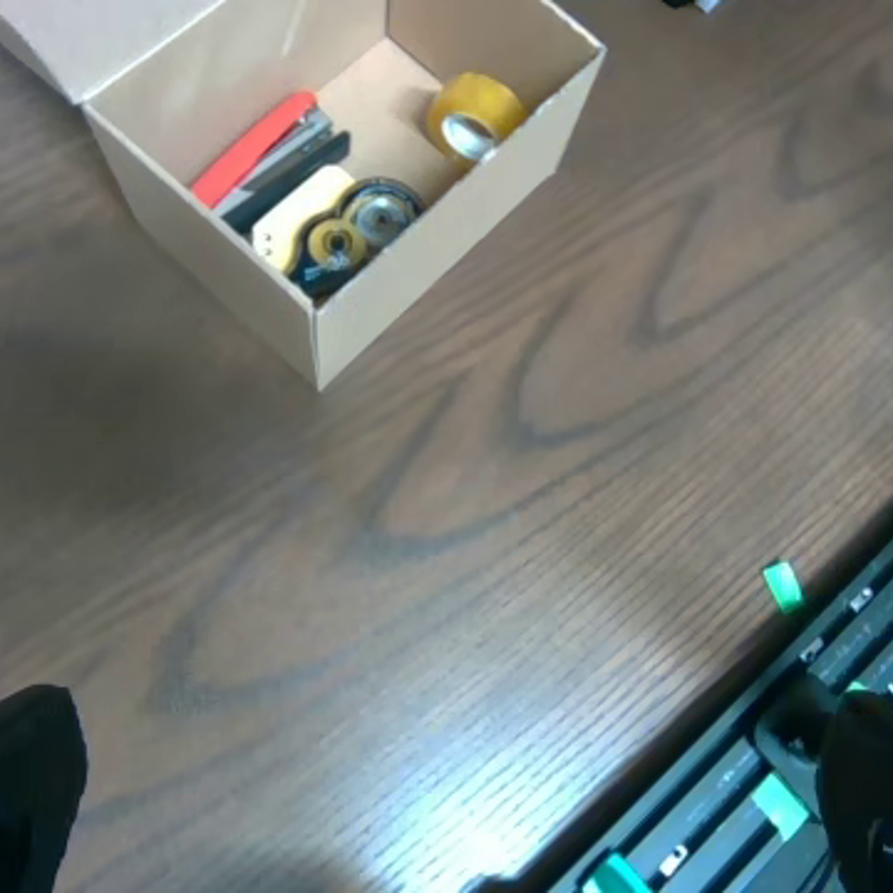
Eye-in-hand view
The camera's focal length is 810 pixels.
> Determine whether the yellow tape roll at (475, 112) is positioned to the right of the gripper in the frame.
Yes
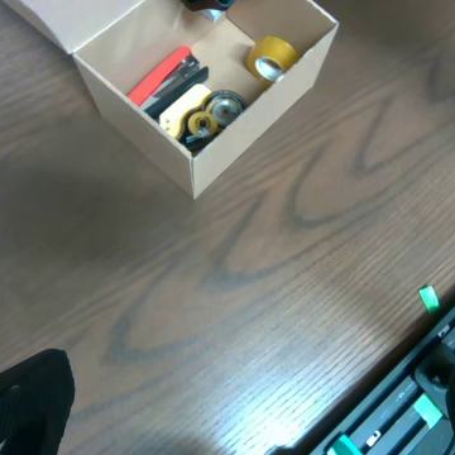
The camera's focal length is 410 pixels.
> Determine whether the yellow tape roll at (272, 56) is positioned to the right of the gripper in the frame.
Yes
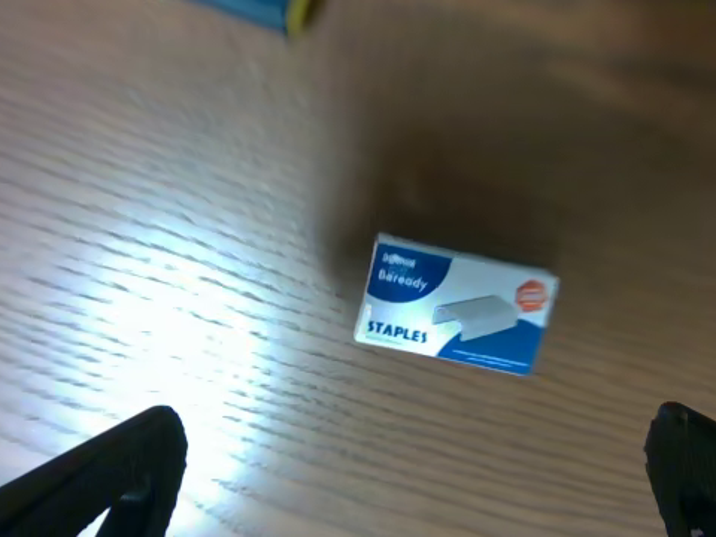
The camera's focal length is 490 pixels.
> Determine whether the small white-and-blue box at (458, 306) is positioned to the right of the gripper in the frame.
Yes
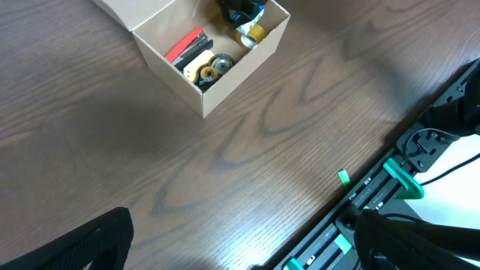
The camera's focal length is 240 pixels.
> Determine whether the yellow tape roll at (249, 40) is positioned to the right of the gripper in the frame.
Yes
